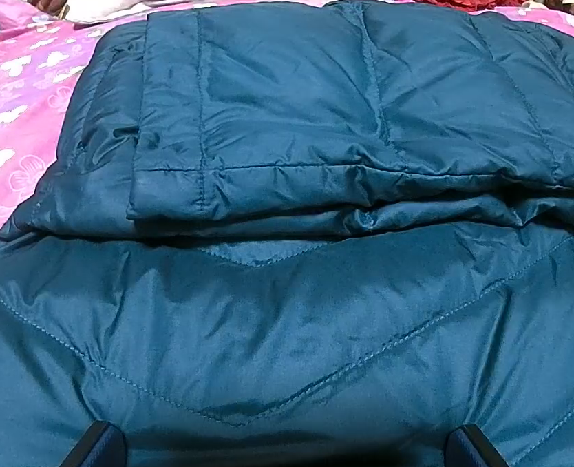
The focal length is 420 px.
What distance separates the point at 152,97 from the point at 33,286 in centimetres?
8.7

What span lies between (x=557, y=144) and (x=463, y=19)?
97mm

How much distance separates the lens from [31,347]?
0.109 meters

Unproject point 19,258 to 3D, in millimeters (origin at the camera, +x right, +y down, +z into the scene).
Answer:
(-100, 5, 137)

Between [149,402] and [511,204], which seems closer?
[149,402]

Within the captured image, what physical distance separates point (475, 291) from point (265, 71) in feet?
0.375

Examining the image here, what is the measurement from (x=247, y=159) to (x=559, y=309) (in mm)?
114

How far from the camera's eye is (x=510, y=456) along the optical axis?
85 millimetres

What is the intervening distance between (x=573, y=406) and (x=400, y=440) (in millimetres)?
55

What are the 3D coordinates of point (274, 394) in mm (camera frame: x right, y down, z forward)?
(-3, 40, 102)

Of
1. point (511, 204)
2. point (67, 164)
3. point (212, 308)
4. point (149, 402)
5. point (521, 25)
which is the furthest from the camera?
point (521, 25)

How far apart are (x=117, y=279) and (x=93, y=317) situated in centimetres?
1.6

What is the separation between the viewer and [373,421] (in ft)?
0.308

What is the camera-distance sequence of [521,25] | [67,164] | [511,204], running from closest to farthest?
[511,204] → [67,164] → [521,25]

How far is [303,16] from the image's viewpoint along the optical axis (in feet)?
0.615

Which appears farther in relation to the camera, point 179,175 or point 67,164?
point 67,164

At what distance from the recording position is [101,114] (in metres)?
0.179

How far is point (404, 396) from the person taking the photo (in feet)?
0.322

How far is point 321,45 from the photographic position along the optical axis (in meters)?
0.173

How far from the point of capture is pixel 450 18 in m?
0.190

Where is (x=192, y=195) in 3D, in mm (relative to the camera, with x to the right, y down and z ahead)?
(-30, -13, 134)

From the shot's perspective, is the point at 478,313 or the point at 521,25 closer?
the point at 478,313

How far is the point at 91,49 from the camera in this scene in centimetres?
41.7
